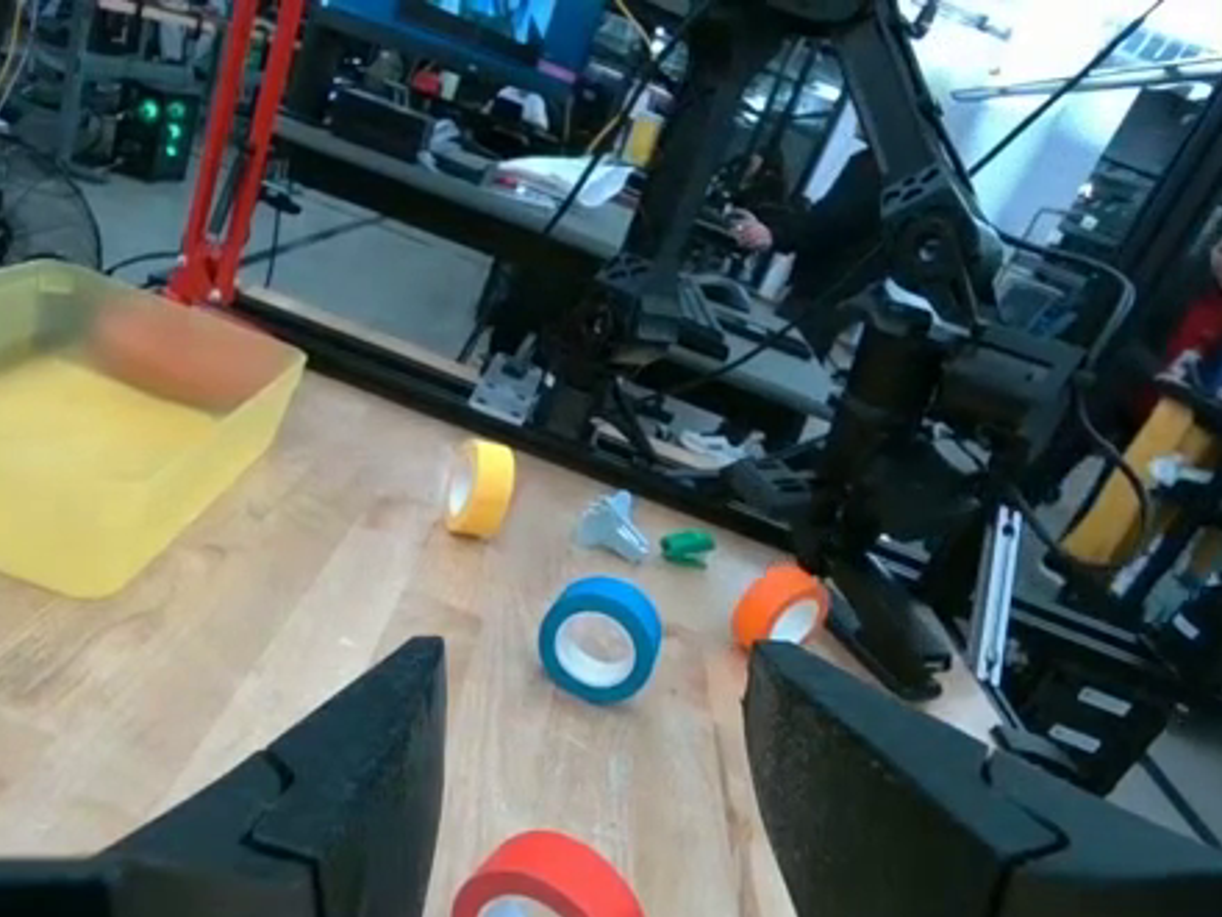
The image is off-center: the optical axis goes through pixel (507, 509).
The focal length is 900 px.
What are the coordinates, in mm, of the blue tape in a camera-centered frame with axes x right, y down, z forward?
(47, 89, 474)
